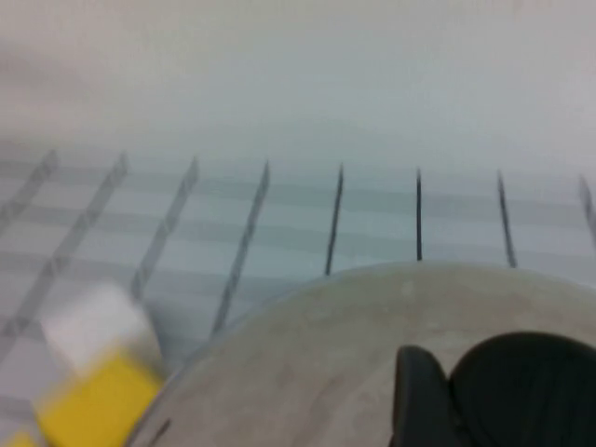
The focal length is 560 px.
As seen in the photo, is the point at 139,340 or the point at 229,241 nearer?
the point at 139,340

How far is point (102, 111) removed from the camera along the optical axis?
0.47 metres

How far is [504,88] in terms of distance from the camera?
38.2 cm

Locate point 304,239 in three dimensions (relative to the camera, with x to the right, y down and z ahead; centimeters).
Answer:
(1.1, 0.7, 40.3)

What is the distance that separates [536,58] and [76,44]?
1.083 ft

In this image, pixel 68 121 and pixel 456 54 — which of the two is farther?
pixel 68 121

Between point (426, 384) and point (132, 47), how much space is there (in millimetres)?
392

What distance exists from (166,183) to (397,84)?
20.1 centimetres

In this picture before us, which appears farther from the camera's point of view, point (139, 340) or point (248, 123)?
point (248, 123)

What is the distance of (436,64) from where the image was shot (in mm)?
379

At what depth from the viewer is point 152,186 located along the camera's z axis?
46.1 cm

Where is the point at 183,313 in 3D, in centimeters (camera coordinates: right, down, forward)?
(-6.7, 5.3, 35.4)

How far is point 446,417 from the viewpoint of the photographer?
8.5cm

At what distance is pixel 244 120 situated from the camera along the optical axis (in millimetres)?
447

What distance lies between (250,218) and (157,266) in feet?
0.26

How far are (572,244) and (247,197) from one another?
0.24 metres

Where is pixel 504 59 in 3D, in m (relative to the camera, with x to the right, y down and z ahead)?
(0.139, -0.111, 0.368)

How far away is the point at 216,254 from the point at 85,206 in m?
0.13

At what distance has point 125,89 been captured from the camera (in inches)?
17.73

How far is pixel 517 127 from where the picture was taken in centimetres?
40.2

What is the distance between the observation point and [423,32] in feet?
1.20
